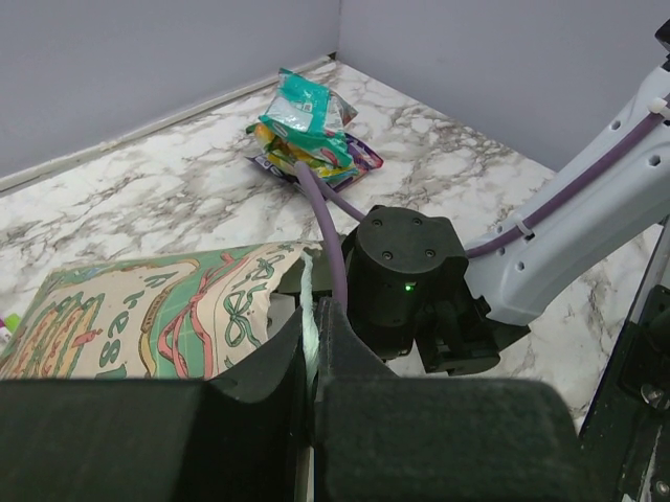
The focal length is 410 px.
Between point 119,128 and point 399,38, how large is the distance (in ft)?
1.843

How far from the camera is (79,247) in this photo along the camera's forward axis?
0.492m

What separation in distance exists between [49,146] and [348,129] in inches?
18.20

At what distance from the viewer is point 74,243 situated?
496 millimetres

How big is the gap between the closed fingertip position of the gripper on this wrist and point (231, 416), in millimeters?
109

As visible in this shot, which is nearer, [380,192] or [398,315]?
[398,315]

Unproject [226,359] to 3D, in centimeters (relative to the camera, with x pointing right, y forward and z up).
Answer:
(-5.2, 19.0, -4.8)

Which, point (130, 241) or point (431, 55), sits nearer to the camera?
point (130, 241)

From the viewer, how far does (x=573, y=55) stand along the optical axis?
65.1 cm

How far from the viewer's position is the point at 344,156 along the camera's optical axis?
1.834ft

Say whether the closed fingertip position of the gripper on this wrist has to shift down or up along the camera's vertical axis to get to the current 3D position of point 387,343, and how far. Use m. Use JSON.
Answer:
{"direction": "down", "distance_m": 0.045}

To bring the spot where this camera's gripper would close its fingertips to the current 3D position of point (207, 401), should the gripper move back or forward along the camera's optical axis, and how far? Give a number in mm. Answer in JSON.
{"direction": "back", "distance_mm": 115}

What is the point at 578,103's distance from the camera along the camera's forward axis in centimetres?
67.9

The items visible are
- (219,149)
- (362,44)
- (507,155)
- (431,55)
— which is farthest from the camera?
(362,44)

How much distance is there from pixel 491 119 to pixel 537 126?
0.285ft

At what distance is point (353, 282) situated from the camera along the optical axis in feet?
0.860

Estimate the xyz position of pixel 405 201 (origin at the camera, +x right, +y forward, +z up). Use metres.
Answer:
(0.101, 0.623, 0.084)

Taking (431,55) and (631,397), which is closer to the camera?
(631,397)

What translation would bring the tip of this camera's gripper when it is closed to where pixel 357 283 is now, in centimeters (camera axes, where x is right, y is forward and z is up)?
(1.9, 10.9, 0.1)

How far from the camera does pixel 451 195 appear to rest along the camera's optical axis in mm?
646

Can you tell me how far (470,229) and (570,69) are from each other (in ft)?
1.085

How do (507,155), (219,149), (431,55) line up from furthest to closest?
1. (431,55)
2. (507,155)
3. (219,149)

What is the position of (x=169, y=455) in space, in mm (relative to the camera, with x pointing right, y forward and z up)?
(-12, 30, -15)

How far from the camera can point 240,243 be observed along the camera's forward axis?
52.8cm

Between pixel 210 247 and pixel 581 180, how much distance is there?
1.359ft

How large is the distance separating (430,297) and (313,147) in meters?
0.337

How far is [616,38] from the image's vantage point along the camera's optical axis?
60.6 centimetres
